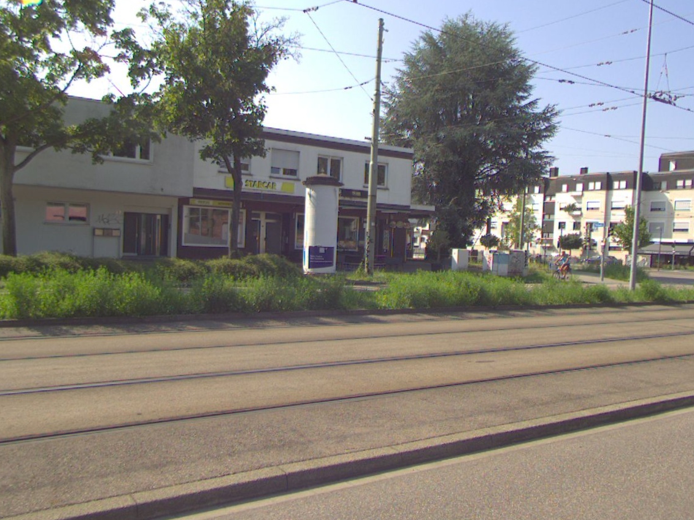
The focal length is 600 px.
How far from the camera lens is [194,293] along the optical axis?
11.1m

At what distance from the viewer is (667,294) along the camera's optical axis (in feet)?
67.5

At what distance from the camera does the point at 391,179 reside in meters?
36.1

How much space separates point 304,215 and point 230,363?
59.7 ft

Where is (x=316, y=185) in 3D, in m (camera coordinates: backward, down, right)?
(-24.85, -2.95, -1.28)

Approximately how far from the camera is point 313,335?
9.38 m

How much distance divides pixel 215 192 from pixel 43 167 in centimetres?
870

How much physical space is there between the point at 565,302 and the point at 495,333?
716 centimetres

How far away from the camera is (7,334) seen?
318 inches

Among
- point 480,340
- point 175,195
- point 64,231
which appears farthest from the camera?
point 175,195

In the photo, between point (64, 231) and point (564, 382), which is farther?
point (64, 231)

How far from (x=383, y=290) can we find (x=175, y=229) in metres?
19.0

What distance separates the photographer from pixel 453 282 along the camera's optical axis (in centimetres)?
1503

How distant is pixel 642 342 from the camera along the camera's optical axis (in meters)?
10.6

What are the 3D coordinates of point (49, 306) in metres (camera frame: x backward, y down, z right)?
(-9.39, 0.71, -4.80)

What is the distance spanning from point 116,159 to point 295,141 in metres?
9.53

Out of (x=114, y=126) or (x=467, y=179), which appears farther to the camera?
(x=467, y=179)

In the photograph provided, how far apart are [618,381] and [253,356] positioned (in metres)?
4.36

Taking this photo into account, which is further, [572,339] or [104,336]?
[572,339]

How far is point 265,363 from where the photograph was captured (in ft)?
23.9

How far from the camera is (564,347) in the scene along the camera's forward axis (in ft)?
31.8

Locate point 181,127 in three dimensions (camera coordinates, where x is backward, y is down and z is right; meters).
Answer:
(-23.03, -4.94, -6.44)

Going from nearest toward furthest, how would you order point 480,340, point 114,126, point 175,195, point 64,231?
point 480,340 < point 114,126 < point 64,231 < point 175,195
